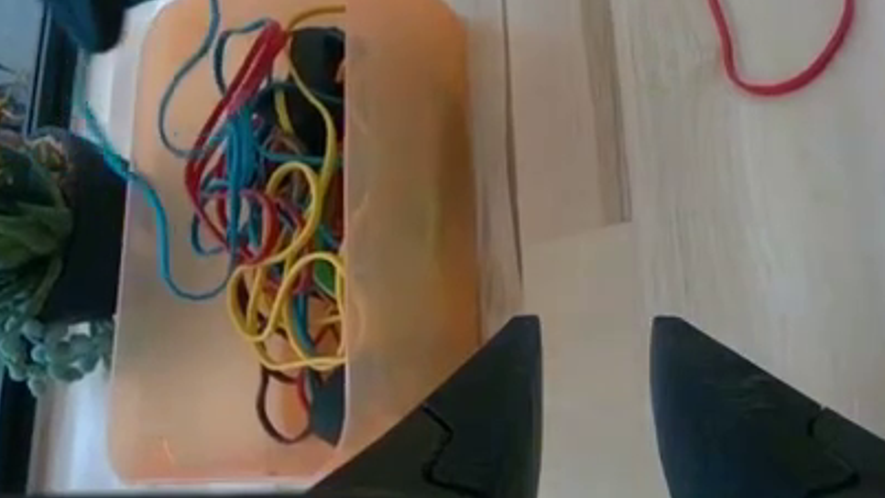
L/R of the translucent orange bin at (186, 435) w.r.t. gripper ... left
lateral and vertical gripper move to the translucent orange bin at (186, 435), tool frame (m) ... left: 0.143, down: 0.113
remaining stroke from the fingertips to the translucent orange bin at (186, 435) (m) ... 0.129
